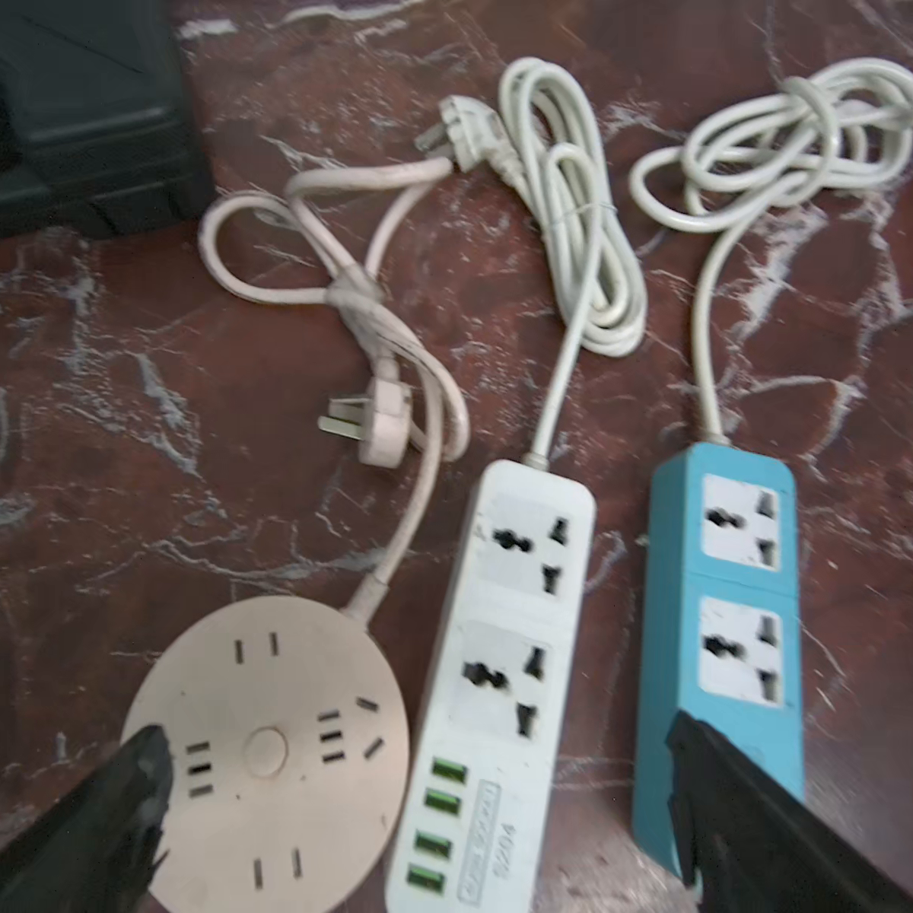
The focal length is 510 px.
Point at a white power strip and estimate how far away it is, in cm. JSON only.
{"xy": [472, 825], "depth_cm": 17.8}
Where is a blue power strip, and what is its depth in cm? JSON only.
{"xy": [720, 610], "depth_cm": 20.8}
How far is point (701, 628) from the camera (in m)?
0.205
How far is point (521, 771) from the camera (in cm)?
18.4
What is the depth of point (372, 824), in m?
0.176
